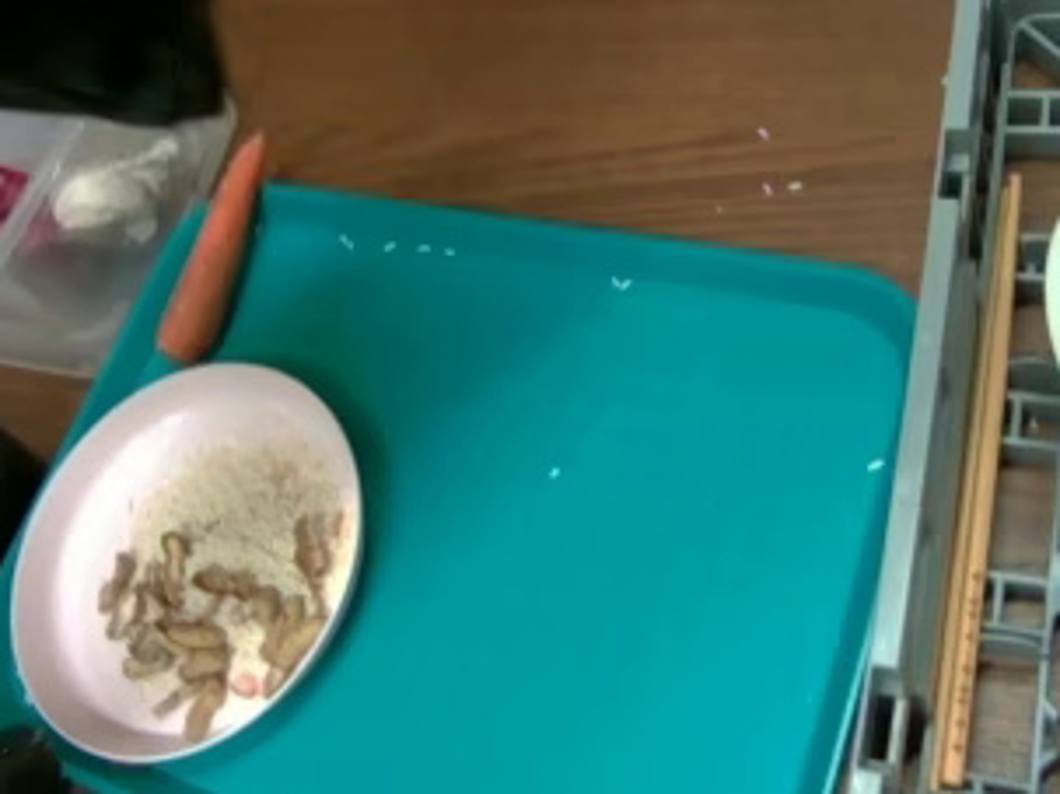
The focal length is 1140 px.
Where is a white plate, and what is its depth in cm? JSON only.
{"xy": [222, 403], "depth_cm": 55.8}
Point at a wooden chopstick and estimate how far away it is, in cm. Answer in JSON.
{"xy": [991, 358], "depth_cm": 44.0}
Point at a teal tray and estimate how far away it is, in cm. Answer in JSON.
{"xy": [540, 767], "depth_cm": 44.6}
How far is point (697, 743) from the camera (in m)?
0.43
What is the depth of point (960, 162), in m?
0.40
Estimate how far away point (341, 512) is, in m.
0.51
